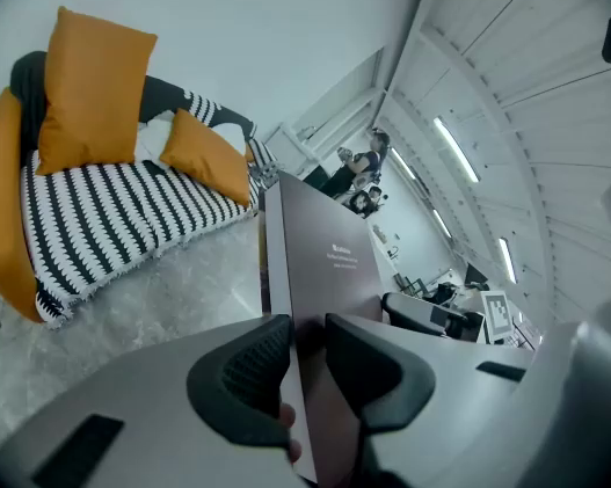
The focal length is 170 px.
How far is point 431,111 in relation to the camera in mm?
2258

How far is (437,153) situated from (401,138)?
186.5 cm

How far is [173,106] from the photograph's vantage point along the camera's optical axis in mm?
621

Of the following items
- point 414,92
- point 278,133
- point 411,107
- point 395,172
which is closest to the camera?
point 278,133

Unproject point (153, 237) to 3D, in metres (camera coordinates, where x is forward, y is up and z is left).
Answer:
(0.513, 0.015, 0.539)

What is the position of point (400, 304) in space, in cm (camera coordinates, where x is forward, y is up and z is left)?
(20.0, -7.6, -11.7)

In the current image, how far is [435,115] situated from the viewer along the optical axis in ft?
7.394

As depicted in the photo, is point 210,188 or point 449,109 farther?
point 449,109

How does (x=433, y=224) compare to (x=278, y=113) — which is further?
(x=433, y=224)

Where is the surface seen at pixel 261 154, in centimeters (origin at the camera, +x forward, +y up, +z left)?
(142.7, 79.3, 39.5)

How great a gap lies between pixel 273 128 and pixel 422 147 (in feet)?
13.173

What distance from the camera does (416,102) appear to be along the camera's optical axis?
2409 millimetres

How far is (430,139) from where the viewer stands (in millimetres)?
2769

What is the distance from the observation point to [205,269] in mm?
1025

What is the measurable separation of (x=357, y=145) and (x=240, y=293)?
5.681m

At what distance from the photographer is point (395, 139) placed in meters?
4.283

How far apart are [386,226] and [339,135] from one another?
3.650 metres

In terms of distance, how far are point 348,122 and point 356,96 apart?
0.937 meters

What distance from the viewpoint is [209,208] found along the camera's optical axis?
31.20 inches

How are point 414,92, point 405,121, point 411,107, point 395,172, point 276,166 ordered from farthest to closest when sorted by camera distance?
point 395,172, point 405,121, point 411,107, point 414,92, point 276,166

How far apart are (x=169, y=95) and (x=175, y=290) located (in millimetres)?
1017

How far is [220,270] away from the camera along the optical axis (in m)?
1.113

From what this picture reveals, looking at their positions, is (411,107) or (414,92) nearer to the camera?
(414,92)
